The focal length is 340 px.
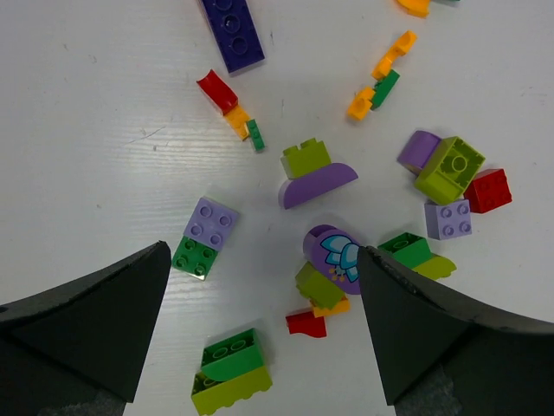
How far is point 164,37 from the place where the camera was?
26.8 cm

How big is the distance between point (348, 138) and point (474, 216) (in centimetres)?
14.3

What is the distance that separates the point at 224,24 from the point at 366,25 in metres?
0.123

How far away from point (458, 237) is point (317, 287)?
0.149 meters

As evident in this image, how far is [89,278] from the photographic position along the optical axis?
0.101 metres

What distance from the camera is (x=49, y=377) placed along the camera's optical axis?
73mm

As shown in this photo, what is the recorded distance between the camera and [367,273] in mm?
135

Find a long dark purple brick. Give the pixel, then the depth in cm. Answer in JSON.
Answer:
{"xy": [232, 29], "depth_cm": 25.8}

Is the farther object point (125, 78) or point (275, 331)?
point (275, 331)

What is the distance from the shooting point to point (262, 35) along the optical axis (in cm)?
27.8

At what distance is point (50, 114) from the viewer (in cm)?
26.3

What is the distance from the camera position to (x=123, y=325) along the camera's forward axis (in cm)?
10.7

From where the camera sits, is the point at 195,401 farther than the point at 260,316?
No

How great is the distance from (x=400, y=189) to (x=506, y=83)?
14.0cm

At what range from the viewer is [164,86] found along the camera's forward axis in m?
0.272

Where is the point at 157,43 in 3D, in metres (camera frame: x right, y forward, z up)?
(-0.094, 0.268, 0.133)

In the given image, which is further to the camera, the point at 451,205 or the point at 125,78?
the point at 451,205

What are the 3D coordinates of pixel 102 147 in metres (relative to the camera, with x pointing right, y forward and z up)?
(-0.139, 0.270, 0.050)
